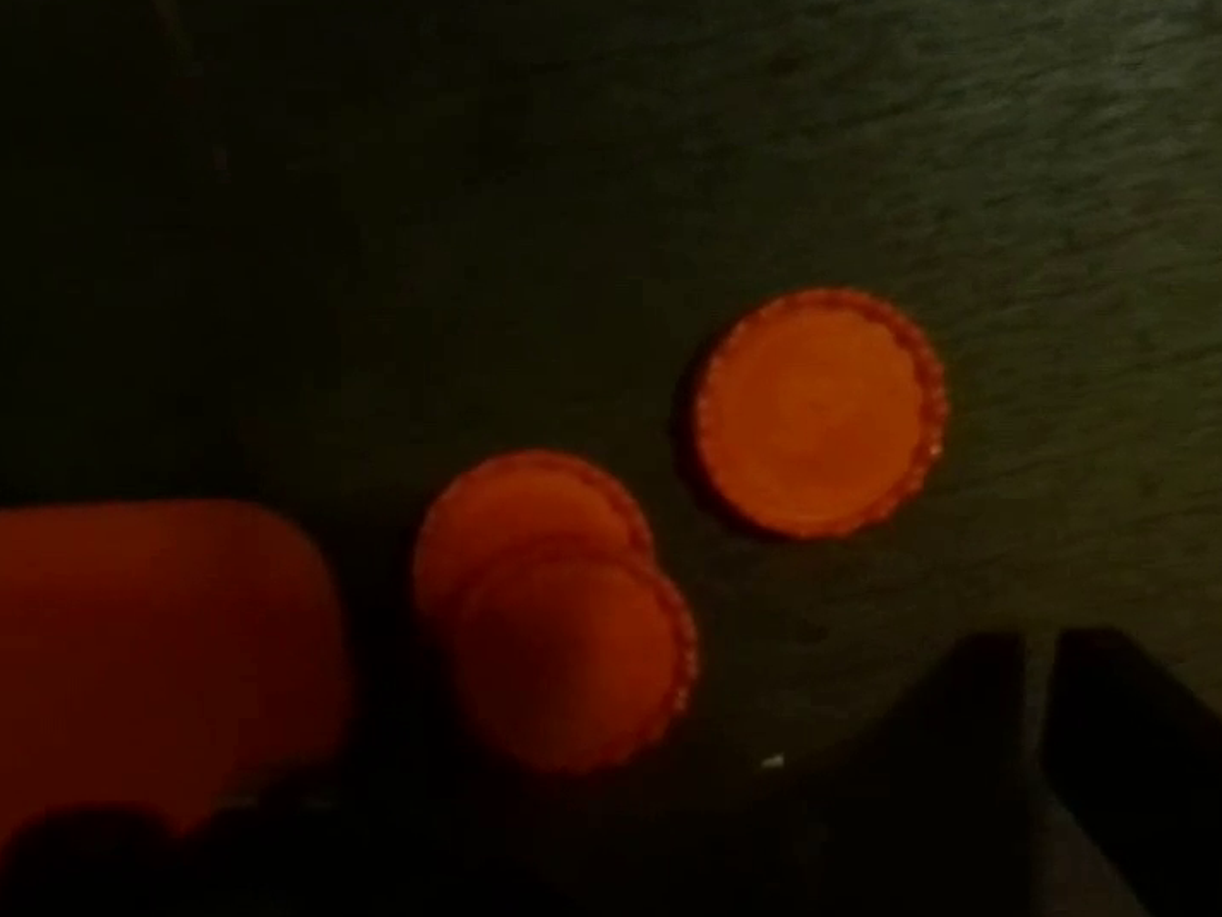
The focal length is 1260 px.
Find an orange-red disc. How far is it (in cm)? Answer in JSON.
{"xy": [821, 412], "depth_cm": 15.6}
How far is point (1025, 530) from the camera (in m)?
0.166
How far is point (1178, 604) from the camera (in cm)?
16.9
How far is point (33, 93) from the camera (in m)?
0.150
